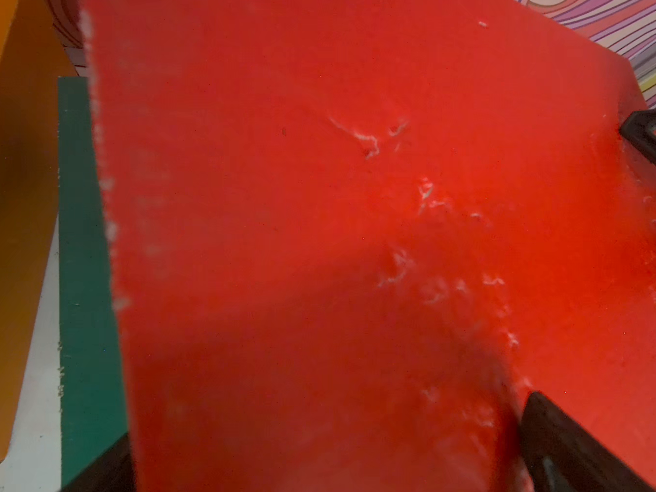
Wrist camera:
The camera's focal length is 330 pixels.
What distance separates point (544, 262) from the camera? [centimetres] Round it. 13 centimetres.
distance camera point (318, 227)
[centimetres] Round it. 8 centimetres.
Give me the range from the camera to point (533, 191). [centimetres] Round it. 13 centimetres.
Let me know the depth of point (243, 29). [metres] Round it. 0.08 metres.
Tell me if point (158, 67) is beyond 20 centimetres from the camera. No.
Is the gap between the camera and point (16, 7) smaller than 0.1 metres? No.
